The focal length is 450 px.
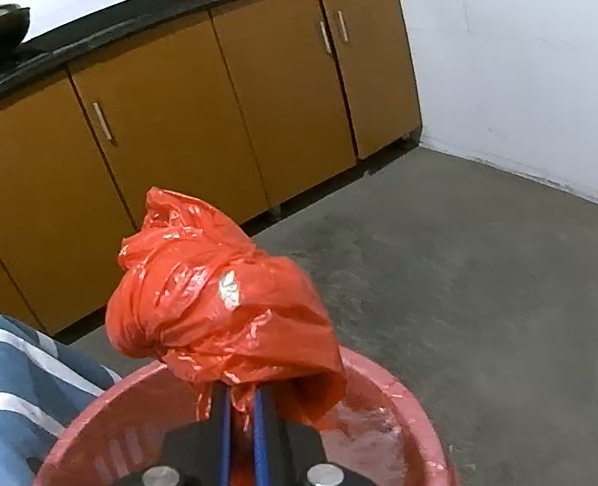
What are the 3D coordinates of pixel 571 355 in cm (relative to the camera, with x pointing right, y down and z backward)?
(58.0, 21.7, -79.5)

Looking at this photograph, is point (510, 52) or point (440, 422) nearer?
point (440, 422)

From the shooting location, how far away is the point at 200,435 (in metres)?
0.086

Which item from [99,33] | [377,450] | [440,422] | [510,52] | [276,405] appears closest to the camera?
[276,405]

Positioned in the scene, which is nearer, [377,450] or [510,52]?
[377,450]

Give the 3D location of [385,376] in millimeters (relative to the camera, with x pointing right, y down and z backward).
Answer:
(60, 87, -288)

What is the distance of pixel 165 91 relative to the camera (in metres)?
1.102

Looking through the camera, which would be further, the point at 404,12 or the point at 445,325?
the point at 404,12

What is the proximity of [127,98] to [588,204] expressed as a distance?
4.550 ft

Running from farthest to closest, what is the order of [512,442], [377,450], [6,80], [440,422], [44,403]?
1. [6,80]
2. [440,422]
3. [512,442]
4. [44,403]
5. [377,450]

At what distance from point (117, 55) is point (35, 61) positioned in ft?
0.688

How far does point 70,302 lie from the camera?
44.53 inches

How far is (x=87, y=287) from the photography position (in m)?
1.149

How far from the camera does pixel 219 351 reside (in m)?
0.106

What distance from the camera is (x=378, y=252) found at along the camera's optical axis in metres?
1.242

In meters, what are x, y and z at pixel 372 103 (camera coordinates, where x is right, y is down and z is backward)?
(0.265, -0.488, -1.509)

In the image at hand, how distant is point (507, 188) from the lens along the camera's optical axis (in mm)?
1379

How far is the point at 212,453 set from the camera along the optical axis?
79 mm

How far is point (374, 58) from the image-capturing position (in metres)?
1.448

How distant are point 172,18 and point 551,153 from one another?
3.935 feet

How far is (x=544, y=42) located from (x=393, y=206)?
28.70 inches

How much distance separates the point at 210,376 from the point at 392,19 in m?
1.618

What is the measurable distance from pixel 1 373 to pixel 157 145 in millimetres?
868
